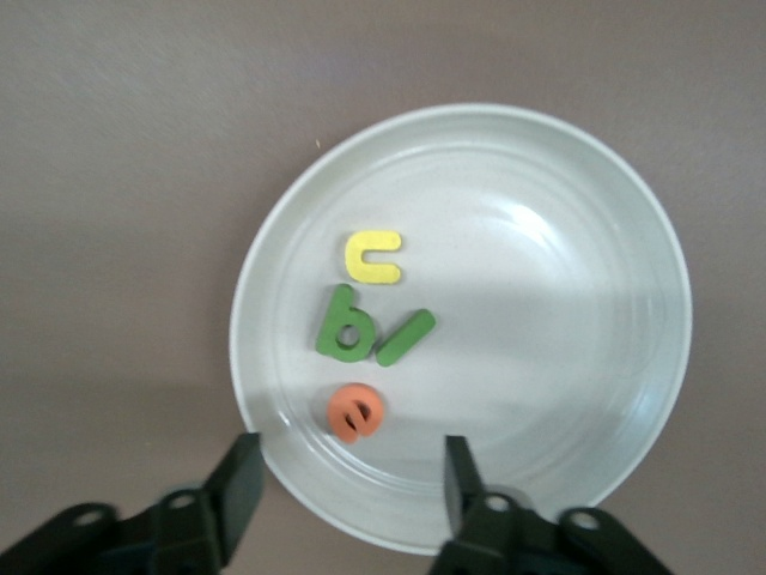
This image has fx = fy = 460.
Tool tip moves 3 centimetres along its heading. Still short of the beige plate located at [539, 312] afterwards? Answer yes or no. Yes
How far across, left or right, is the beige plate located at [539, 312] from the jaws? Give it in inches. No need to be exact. right 3
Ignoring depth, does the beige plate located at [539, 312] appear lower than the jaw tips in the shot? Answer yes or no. No
